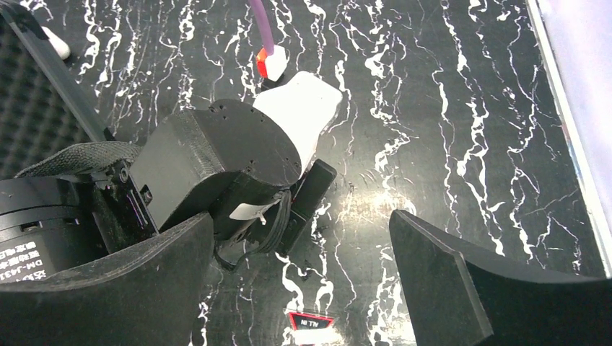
> For this image, determine the depth of pixel [299, 143].
About 21.7 centimetres
> Give me the depth of pixel [73, 260].
About 13.1 centimetres
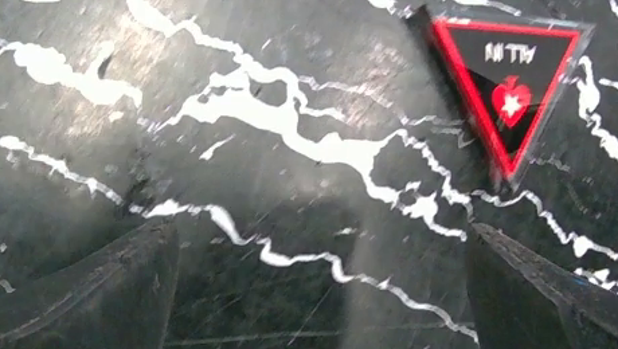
> For this image, determine the depth of pixel [126, 189].
About 16.8 centimetres
> Give me the depth of pixel [85, 301].
About 9.4 centimetres
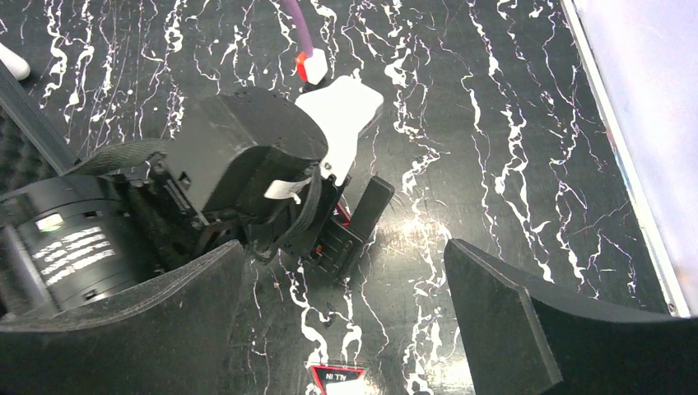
> For this image, determine the depth of pixel [383, 248].
About 40.8 centimetres
> Give me the depth of pixel [410, 195].
About 42.2 centimetres
